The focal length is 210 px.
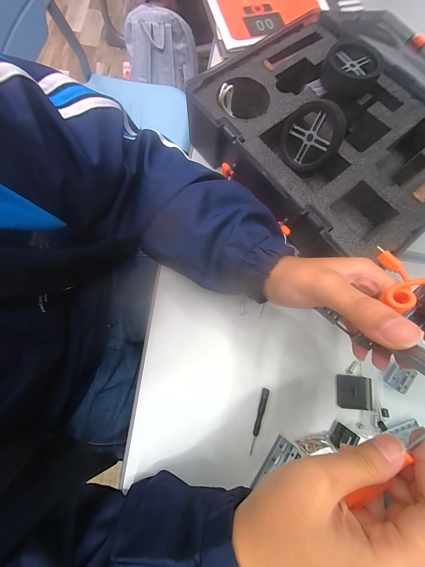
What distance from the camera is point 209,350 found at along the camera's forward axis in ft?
0.845

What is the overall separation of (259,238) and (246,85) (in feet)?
0.726

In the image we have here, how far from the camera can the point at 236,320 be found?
0.862 ft

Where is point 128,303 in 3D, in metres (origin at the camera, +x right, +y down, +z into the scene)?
(-0.167, 0.041, 0.413)

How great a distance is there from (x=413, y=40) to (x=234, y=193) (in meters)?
0.513

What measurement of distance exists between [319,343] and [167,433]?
0.217 m

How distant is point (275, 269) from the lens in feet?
0.600

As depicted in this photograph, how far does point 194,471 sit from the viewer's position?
0.231 metres

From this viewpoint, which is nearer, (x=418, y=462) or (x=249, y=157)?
(x=418, y=462)

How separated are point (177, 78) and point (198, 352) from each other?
1072 millimetres

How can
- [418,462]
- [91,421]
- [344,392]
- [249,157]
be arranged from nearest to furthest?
[418,462]
[249,157]
[344,392]
[91,421]

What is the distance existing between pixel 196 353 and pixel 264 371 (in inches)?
3.48

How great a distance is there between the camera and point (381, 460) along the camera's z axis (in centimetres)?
13.1

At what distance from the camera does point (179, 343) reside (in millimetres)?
257

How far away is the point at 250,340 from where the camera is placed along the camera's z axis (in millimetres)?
263

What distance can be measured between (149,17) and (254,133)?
880 mm

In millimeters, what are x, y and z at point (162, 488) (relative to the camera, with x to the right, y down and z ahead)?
(-47, 194, 196)

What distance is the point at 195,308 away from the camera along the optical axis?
0.866ft

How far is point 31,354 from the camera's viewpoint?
0.214 m

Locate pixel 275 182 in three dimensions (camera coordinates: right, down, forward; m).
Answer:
(0.067, -0.107, 0.222)

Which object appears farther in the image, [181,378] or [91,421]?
[91,421]

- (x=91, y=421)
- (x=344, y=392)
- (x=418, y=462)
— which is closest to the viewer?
(x=418, y=462)

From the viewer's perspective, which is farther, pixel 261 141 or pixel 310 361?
pixel 310 361
